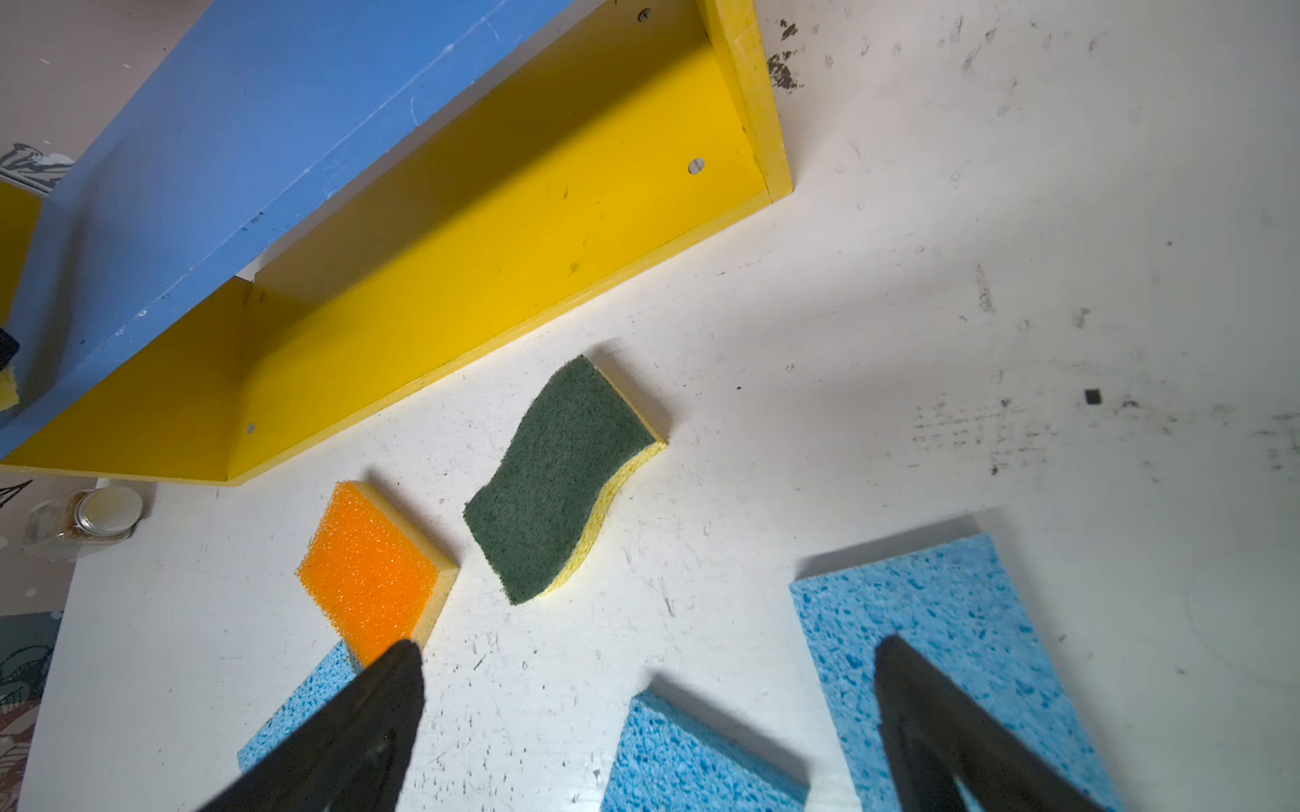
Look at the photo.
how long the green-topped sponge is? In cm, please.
11.0 cm
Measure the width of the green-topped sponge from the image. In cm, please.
6.4 cm
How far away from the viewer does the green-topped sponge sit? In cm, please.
23.6 cm
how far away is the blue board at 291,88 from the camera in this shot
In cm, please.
19.1 cm
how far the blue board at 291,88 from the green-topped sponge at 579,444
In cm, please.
18.9 cm
